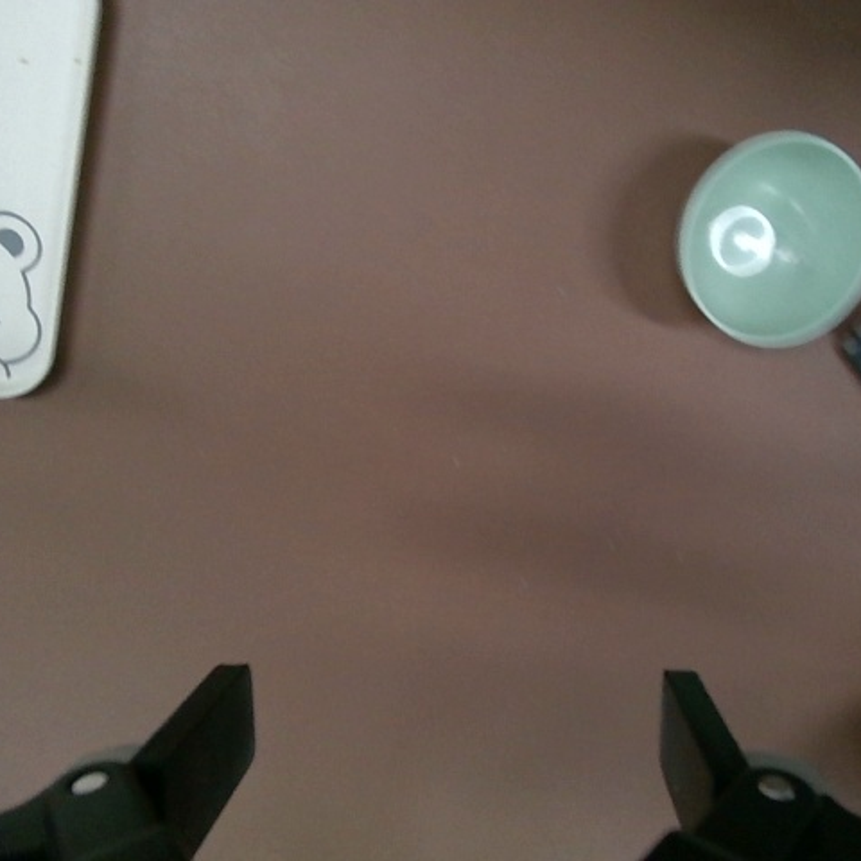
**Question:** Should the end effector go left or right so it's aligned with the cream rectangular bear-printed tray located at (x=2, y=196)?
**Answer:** left

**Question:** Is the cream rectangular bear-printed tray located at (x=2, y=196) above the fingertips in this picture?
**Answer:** yes

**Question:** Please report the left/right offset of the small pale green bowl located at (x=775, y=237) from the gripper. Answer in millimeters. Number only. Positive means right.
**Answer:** 188

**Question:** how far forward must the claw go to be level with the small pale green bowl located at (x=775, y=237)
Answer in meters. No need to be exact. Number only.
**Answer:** 0.30

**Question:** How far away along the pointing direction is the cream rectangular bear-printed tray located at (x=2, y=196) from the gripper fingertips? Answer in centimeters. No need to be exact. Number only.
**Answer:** 26

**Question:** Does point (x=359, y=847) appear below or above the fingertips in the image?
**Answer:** below

